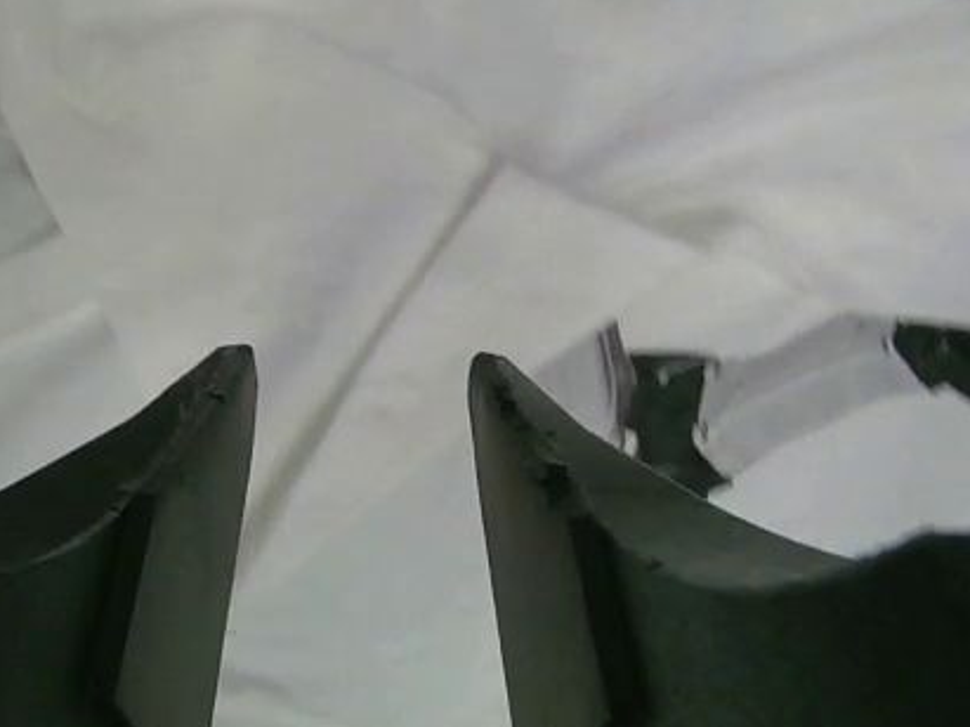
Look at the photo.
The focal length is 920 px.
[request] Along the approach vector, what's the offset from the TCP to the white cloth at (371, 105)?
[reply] 5.8 in
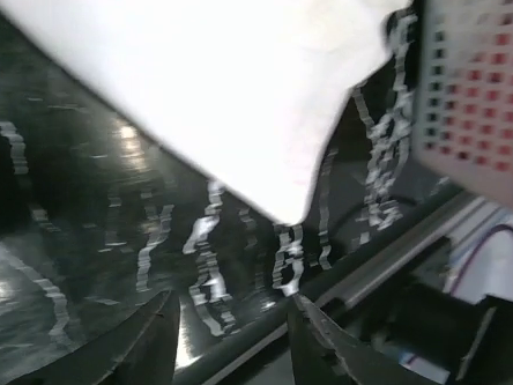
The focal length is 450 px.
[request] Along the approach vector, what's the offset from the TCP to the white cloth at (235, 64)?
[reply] 4.5 in
